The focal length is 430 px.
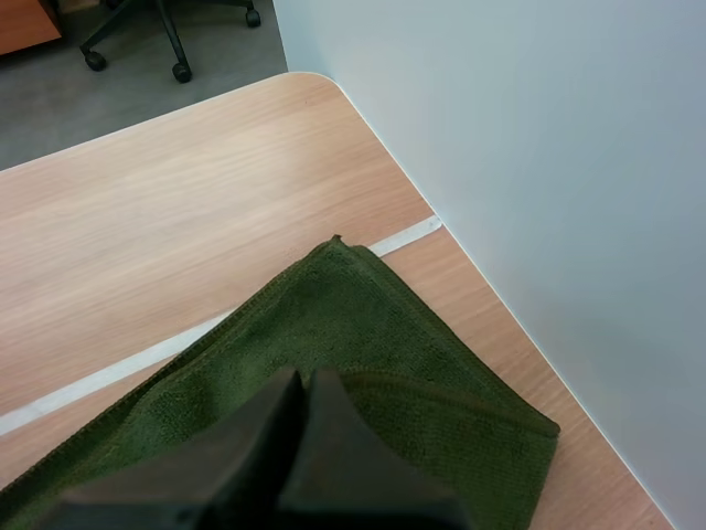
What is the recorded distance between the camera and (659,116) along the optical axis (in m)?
0.125

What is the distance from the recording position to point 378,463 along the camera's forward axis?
66 mm

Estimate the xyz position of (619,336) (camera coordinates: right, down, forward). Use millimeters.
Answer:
(115, 30, 187)

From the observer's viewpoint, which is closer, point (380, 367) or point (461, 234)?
point (380, 367)

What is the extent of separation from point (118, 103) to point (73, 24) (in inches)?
23.63

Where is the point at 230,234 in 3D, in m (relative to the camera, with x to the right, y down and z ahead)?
(-0.094, -0.025, 0.316)

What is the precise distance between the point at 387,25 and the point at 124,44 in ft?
6.100

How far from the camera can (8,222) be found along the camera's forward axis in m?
0.331

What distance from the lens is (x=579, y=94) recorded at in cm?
14.8

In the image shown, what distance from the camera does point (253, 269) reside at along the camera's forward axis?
0.984 ft

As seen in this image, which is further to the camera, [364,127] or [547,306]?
[364,127]

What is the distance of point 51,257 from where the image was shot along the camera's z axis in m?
0.312

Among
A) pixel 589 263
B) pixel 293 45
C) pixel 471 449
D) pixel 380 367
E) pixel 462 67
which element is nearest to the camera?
pixel 589 263

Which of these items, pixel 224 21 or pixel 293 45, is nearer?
pixel 293 45

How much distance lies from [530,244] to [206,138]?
0.923ft

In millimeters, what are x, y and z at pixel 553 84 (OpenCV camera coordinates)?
(73, -69, 158)

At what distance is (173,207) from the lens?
1.086 feet

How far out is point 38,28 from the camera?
63.37 inches

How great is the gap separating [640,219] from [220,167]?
300 millimetres

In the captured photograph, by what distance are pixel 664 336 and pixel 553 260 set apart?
6.0cm

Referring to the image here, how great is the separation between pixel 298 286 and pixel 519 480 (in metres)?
0.172

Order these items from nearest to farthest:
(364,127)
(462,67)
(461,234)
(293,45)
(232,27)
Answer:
1. (462,67)
2. (461,234)
3. (364,127)
4. (293,45)
5. (232,27)

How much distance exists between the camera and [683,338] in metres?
0.155
